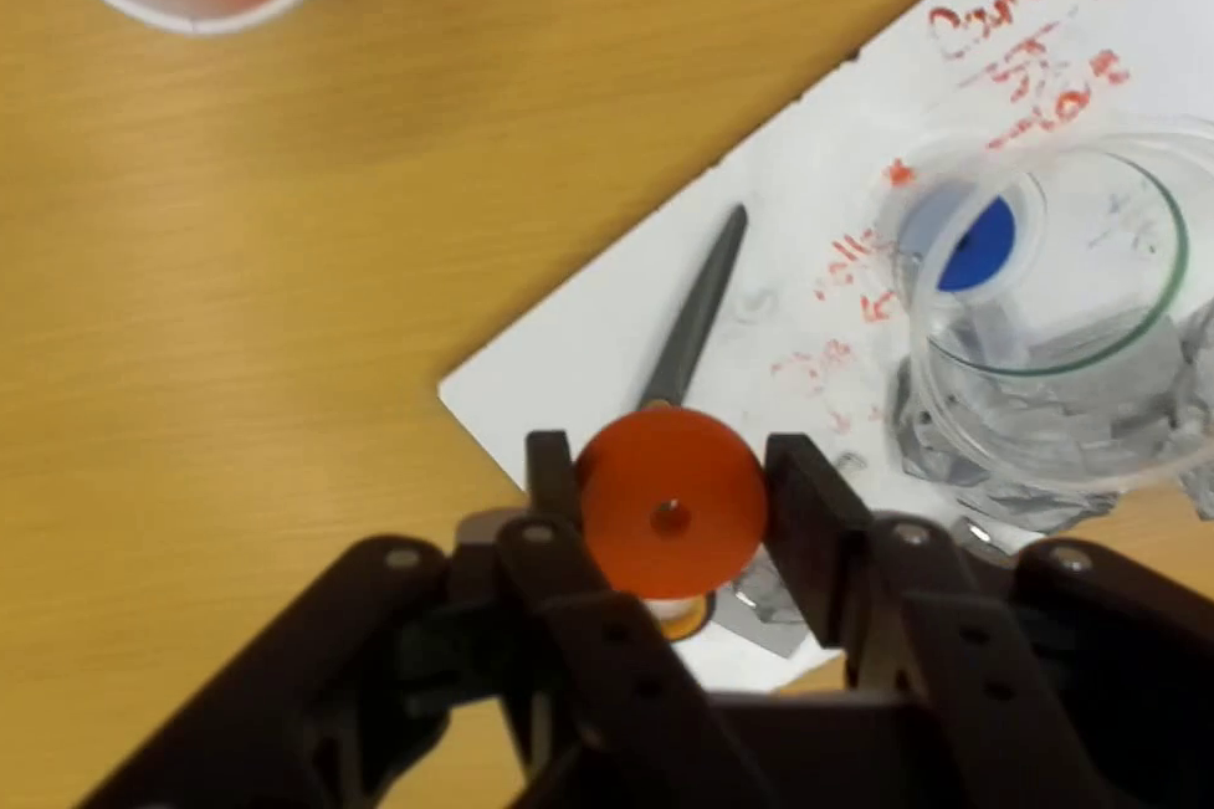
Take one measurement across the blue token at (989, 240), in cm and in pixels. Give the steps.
Physical size ~ 3.3 cm
Edges: (950, 291), (1012, 213)
Apparent size = sqrt((1012 - 950)**2 + (291 - 213)**2) = 100 px
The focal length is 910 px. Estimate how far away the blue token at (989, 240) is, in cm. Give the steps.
Depth = focal length * physical size / apparent size = 910 * 3.3 / 100 = 30.0 cm
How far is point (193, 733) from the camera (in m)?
0.09
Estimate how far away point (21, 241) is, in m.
0.37
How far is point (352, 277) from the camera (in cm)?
36.0
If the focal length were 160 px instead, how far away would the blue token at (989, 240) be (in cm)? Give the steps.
Depth = focal length * physical size / apparent size = 160 * 3.3 / 100 = 5.3 cm
